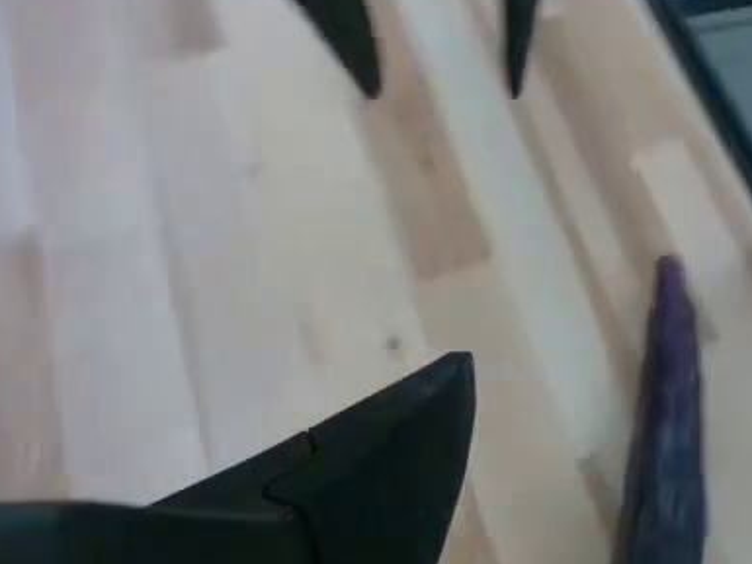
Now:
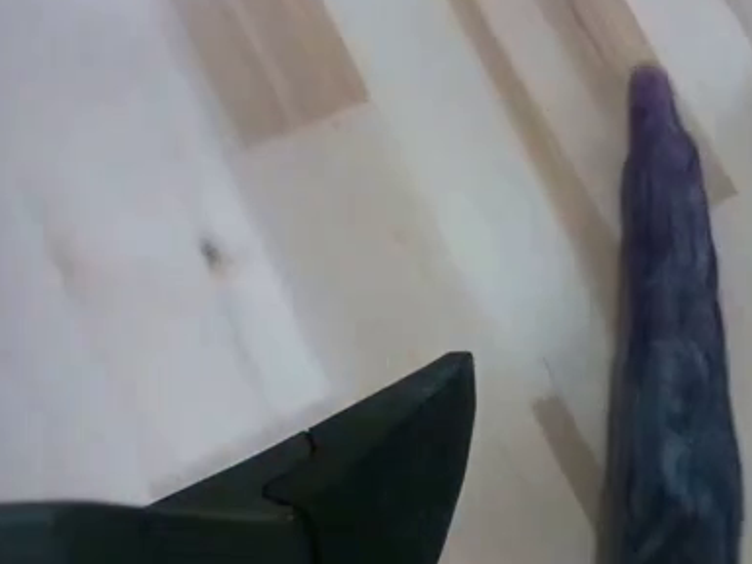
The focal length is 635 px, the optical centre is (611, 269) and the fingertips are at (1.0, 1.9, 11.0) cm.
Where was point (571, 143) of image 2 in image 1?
[616, 298]
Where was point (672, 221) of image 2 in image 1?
[675, 353]
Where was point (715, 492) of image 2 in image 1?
[688, 518]
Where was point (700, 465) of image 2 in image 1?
[680, 500]
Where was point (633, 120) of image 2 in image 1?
[657, 287]
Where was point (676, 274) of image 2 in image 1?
[675, 386]
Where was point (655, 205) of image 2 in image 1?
[665, 343]
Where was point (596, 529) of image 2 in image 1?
[612, 550]
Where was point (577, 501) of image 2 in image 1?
[602, 530]
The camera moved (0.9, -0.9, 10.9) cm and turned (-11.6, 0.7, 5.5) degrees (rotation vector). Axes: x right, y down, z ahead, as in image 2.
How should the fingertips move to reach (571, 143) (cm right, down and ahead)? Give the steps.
Same point in image 1: (616, 298)
Lens distortion: small
With the camera's turn undone = (616, 298) rotated by (11.6, -0.7, -5.5) degrees = (605, 169)
Shift in x = 605 - 571 = 34 px
Pixels from centre = 605 - 611 = -6 px
Depth = (focal length * move right - pixels from centre * move ahead) / shift = (635 * 0.9 - (-6) * 10.9) / 34 = (571.5 - (-65.4)) / 34 = 636.9 / 34 = 18.7 cm
Right of the camera = (x - centre x) * depth / focal length = (571 - 611) * 18.7 / 635 = -1.2 cm
Down from the camera = (y - centre y) * depth / focal length = (143 - 269) * 18.7 / 635 = -3.7 cm
From the fingertips = (right, down, depth) - fingertips = (-1.2, -3.7, 18.7) - (1.0, 1.9, 11.0) = (-2.2, -5.6, 7.7) cm
Between the fingers? no
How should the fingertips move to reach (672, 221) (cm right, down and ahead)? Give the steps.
Same point in image 1: (675, 353)
Lens distortion: small
With the camera's turn undone = (675, 353) rotated by (11.6, -0.7, -5.5) degrees = (668, 218)
Shift in x = 668 - 672 = -4 px, too small to triangulate
Estimated depth ~ 16.7 cm
Right of the camera = (x - centre x) * depth / focal length = (672 - 611) * 16.7 / 635 = 1.6 cm
Down from the camera = (y - centre y) * depth / focal length = (221 - 269) * 16.7 / 635 = -1.3 cm
From the fingertips = (right, down, depth) - fingertips = (1.6, -1.3, 16.7) - (1.0, 1.9, 11.0) = (0.6, -3.2, 5.7) cm
Between the fingers? no
